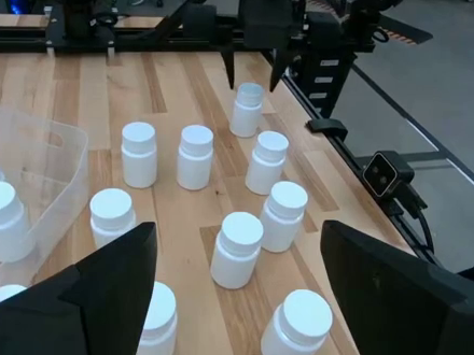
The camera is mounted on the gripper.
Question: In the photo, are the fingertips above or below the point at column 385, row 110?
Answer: Below

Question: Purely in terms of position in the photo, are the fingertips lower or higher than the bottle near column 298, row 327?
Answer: Higher

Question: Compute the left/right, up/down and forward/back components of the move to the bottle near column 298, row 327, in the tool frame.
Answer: Right 5.0 centimeters, down 12.4 centimeters, forward 9.3 centimeters

